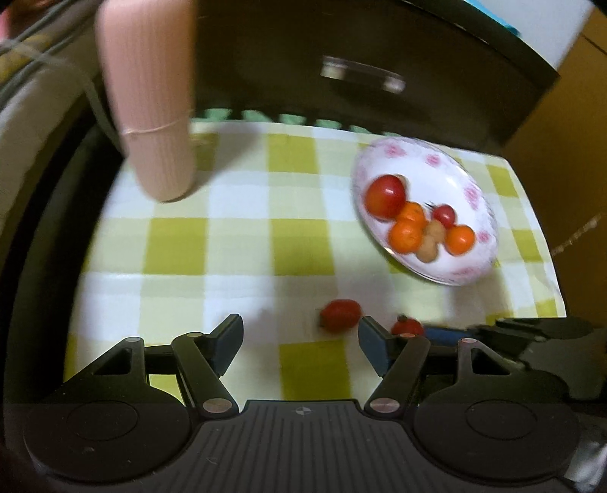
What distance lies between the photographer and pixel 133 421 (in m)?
0.049

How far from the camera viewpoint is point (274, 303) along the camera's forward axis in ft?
0.713

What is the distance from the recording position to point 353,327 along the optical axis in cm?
22.2

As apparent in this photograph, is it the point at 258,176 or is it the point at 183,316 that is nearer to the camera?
the point at 183,316

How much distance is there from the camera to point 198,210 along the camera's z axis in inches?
9.34

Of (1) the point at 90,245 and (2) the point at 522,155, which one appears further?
(2) the point at 522,155

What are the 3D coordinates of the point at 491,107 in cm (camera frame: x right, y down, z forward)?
(25.5, -20.2, 28.1)

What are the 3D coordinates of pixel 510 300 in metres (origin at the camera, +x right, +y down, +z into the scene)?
(0.246, 0.052, 0.267)

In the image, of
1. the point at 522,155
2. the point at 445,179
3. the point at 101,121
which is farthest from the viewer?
the point at 522,155

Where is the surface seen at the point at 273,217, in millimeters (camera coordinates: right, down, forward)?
(-26, -35, 251)

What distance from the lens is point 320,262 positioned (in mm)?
242

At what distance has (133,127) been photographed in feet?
0.485

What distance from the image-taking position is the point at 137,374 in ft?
0.223

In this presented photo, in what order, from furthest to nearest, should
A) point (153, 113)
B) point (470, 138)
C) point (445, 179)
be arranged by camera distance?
point (470, 138)
point (445, 179)
point (153, 113)

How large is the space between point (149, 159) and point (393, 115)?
0.286 metres

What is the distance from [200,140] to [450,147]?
341 mm

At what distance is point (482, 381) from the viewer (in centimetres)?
6.2

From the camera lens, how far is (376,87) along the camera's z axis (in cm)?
26.3

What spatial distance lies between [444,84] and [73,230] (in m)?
0.420

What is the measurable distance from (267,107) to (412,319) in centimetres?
27.7

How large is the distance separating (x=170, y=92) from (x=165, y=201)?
11.5 centimetres

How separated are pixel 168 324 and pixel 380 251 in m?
0.194

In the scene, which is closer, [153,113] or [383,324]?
[153,113]
